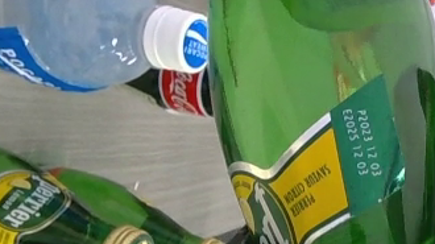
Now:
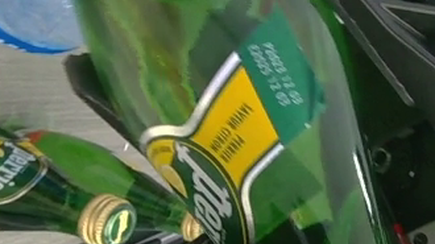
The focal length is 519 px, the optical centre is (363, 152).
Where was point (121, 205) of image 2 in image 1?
[142, 235]
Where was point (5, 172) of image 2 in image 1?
[32, 203]
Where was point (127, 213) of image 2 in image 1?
[146, 243]
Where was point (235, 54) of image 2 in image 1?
moved
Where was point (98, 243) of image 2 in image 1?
out of view
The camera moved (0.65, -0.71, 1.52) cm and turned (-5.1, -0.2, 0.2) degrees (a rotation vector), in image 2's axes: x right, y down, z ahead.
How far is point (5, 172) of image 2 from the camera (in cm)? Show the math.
Match in image 1: (32, 203)
Lens distortion: too large to triangulate
Estimated depth ≈ 27.2 cm
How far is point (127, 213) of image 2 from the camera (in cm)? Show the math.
Match in image 1: (146, 243)
Lens distortion: small
Corrected for the turn = (146, 243) rotated by (5.1, 0.2, -0.2) degrees = (151, 197)
Disparity in x = 151 − 127 = 24 px
Pixels from centre = 151 − 363 = -212 px
Depth = (focal length × move right − pixels from centre × move ahead) / disparity = (519 × 0.65 − (-212) × 1.52) / 24 = (337.35 − (-322.24)) / 24 = 659.59 / 24 = 27.5 cm
